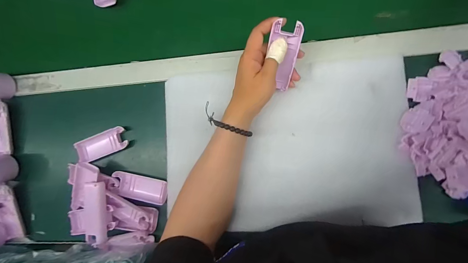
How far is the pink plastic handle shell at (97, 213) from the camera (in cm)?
40.6
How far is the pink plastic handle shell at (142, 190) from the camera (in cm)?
42.4
